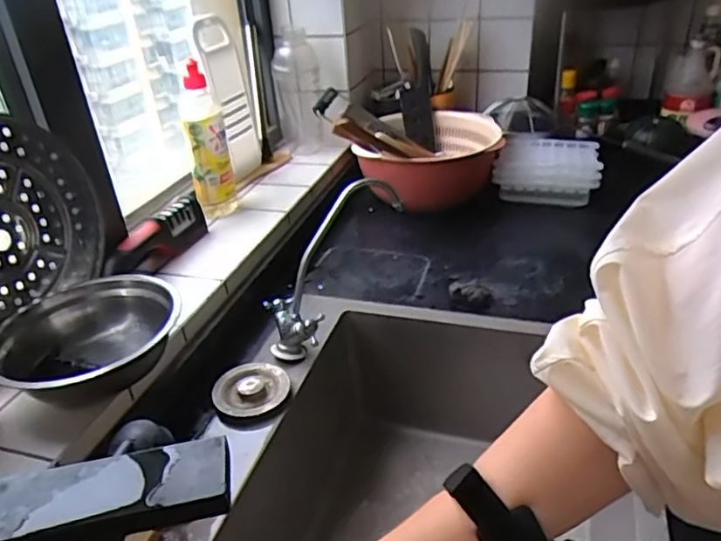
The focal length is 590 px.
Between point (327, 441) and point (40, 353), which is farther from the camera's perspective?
point (327, 441)

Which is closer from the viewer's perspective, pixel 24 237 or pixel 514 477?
pixel 514 477

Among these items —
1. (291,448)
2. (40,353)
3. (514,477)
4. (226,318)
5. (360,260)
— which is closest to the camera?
(514,477)

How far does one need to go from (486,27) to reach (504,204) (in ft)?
1.31

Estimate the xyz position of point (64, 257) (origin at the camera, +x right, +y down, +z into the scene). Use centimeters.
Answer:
(-34.3, -1.5, 68.4)

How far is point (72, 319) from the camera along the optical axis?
64.7cm

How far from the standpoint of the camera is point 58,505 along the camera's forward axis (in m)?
0.21

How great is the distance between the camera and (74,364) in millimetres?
602

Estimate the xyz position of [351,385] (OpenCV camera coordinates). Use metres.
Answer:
(-0.014, 0.169, 0.873)

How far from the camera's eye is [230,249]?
2.743ft

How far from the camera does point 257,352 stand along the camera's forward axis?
74.7cm

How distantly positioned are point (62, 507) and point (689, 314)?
0.30 metres

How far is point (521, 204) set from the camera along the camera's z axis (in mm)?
1064

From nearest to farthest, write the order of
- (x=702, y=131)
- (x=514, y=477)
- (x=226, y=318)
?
1. (x=514, y=477)
2. (x=226, y=318)
3. (x=702, y=131)

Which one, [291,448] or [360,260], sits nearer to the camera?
[291,448]

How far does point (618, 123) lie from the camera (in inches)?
49.90

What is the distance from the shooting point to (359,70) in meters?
1.19

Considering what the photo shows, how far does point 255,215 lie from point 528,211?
0.48 metres

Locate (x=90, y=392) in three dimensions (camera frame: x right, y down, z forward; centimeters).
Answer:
(-25.6, 11.5, 56.0)

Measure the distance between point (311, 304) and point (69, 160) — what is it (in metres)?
0.35

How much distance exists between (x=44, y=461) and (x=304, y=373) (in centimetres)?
28.6

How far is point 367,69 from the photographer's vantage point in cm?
121.1

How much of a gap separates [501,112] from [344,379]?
640mm
